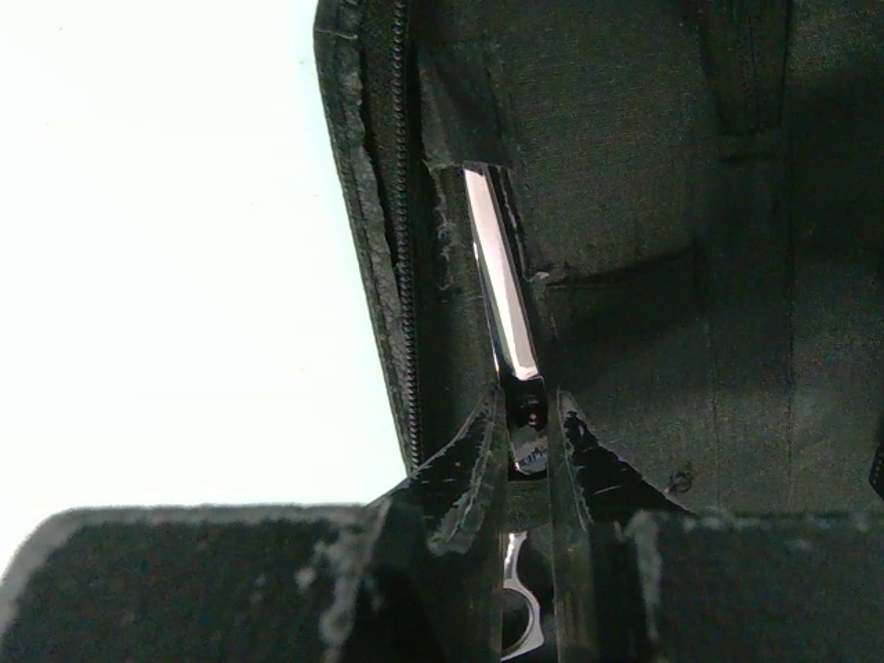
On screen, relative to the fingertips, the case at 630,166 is higher.
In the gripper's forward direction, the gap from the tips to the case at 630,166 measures 3.9 cm.
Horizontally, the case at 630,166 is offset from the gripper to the right.
